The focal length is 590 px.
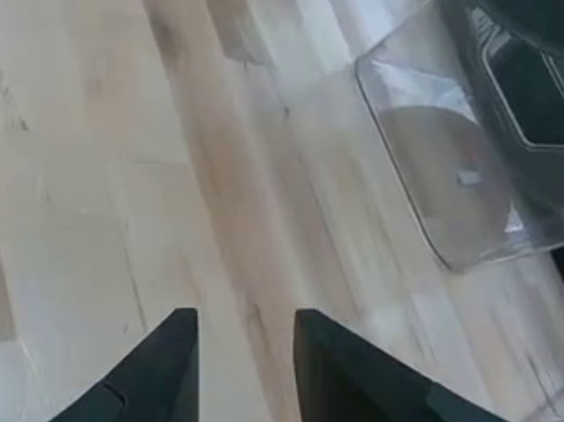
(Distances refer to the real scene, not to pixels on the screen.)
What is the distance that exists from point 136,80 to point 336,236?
0.121 m

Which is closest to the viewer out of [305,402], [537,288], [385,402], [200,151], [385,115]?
[385,402]

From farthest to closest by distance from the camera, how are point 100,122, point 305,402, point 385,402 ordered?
1. point 100,122
2. point 305,402
3. point 385,402

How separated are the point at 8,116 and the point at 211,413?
0.114 m

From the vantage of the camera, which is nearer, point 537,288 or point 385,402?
point 385,402

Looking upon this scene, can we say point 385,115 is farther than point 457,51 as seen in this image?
Yes

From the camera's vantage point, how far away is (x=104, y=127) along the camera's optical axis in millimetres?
201

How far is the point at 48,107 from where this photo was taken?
0.606 ft

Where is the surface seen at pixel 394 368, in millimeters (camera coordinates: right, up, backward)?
(15, -21, -82)

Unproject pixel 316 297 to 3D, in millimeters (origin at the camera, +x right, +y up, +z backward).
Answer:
(14, -37, -255)

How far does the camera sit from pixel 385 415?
0.224 ft

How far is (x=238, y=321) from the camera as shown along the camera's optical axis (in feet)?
0.697

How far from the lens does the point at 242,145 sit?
0.260 metres

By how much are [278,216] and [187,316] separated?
160 mm

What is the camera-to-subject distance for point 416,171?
37.0cm

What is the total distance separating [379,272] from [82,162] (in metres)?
0.171

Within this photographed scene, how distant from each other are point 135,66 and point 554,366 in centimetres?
35.7

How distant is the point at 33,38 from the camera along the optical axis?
192mm

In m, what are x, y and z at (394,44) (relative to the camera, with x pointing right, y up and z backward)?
(0.065, 0.099, -0.367)

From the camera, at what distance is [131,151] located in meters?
0.206

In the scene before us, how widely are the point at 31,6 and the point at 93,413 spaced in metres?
0.178

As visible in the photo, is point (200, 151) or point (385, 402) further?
point (200, 151)

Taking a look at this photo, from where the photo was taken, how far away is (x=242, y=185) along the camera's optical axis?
248 mm
